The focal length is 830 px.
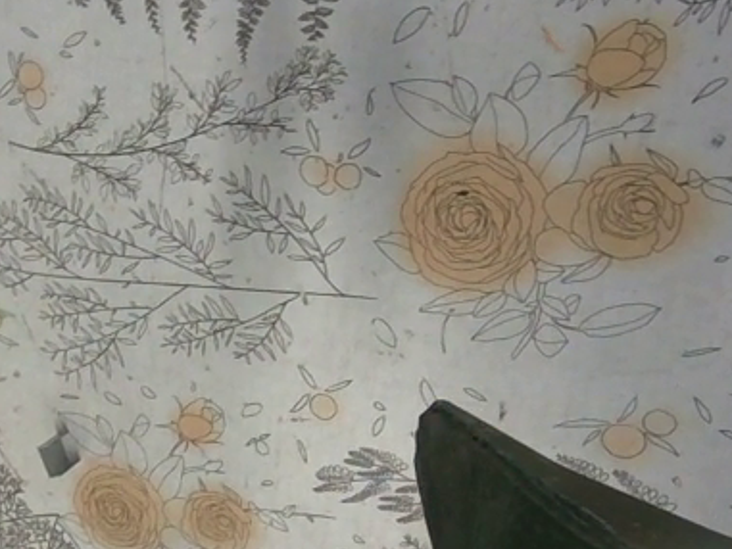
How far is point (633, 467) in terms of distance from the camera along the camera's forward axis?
0.257 meters

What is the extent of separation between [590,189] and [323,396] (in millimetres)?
102

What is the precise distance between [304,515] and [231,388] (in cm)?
5.1

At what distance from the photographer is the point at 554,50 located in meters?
0.236

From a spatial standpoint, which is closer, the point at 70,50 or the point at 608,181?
the point at 608,181

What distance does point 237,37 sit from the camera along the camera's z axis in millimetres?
253

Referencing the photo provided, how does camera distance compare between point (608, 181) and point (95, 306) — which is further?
point (95, 306)

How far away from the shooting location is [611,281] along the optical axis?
0.809ft

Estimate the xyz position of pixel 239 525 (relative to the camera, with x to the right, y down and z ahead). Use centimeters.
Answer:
(-4.6, 9.1, 29.4)

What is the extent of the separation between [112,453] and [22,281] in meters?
0.074

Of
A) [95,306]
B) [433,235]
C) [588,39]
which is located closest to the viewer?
[588,39]

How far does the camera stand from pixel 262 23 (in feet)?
0.821

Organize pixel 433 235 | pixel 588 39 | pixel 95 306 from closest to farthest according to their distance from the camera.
pixel 588 39
pixel 433 235
pixel 95 306

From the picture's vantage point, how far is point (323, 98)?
0.825 feet

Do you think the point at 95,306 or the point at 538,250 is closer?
the point at 538,250

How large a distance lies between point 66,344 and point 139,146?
8.1 centimetres

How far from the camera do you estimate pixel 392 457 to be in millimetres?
274

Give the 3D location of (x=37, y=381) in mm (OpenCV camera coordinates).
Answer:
(-125, 41, 300)

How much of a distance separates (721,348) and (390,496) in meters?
0.106

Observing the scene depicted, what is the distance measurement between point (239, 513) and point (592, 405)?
0.410 ft

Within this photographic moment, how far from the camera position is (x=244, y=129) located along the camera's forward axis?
10.20 inches

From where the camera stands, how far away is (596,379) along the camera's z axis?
0.832 feet

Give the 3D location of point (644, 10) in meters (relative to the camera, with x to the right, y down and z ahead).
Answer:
(0.068, -0.066, 0.229)
